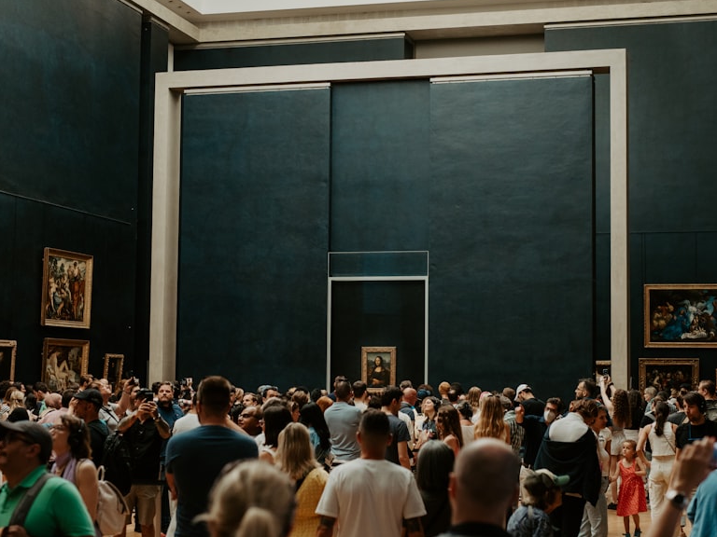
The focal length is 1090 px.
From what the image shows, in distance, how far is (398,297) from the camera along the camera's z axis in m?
27.9

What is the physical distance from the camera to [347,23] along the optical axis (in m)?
30.6

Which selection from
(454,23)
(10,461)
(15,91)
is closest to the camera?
(10,461)

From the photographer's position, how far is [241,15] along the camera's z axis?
3117cm

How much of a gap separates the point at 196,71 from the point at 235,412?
1848cm

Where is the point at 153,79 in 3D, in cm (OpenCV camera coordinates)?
(-552, -509, 2949)

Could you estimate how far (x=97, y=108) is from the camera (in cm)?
2734

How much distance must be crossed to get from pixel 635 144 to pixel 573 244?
4094 mm

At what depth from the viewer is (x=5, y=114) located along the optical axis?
79.3 feet

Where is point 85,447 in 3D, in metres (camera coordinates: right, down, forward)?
(-1.57, 1.03, 6.27)

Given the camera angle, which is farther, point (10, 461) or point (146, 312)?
point (146, 312)

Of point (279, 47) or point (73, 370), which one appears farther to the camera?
point (279, 47)

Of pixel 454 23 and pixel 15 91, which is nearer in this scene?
pixel 15 91

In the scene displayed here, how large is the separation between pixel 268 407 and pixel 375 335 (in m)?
19.2

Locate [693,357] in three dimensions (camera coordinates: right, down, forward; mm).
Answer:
(8529, 2272, 27653)

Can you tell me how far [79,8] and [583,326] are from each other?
1448cm

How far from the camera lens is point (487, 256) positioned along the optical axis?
27.1m

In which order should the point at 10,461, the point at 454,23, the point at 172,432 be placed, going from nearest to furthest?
the point at 10,461 → the point at 172,432 → the point at 454,23

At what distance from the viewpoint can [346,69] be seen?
28541 millimetres

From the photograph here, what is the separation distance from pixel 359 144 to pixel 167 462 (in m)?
22.9

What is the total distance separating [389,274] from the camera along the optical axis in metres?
28.1

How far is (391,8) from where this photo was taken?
99.6 feet

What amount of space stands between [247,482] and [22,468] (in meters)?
2.09
